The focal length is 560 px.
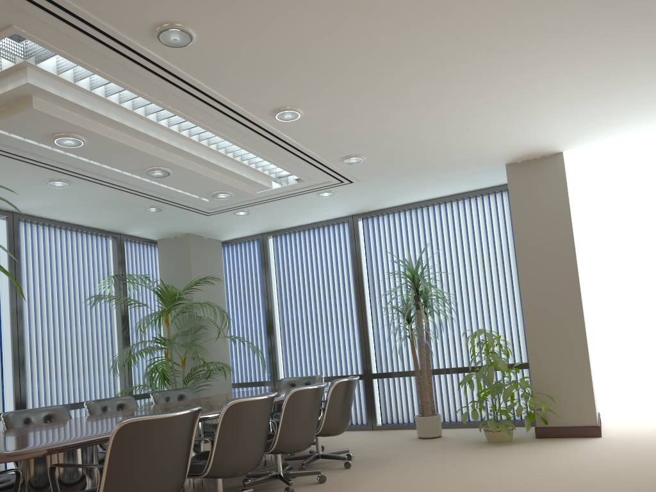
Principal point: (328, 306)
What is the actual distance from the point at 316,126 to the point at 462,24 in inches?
65.1

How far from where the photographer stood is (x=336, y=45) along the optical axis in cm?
360

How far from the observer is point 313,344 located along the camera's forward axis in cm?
842

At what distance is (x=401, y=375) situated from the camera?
302 inches

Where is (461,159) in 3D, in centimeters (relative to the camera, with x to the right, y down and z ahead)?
(143, -157, 605)

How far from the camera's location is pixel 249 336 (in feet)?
29.1

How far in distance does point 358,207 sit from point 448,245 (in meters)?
1.31

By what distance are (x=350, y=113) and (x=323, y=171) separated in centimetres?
140

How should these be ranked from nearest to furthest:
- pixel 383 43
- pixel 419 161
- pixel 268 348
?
1. pixel 383 43
2. pixel 419 161
3. pixel 268 348

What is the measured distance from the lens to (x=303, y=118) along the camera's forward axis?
4.65m

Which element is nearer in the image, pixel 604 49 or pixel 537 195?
pixel 604 49

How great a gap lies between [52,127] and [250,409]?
2.43 m

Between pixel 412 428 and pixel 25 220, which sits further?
pixel 412 428

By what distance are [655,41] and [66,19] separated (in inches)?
149

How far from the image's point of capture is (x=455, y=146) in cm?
562

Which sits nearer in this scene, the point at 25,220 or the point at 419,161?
the point at 419,161

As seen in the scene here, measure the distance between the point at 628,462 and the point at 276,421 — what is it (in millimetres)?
2891

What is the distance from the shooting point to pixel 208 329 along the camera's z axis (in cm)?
829

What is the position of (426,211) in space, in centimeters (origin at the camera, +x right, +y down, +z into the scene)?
(134, -129, 770)

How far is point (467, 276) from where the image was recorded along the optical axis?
24.5ft

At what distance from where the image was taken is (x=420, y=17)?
11.1ft

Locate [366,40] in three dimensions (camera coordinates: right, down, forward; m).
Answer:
(0.24, -1.68, 3.57)

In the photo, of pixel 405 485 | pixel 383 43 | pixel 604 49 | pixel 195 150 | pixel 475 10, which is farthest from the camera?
pixel 195 150
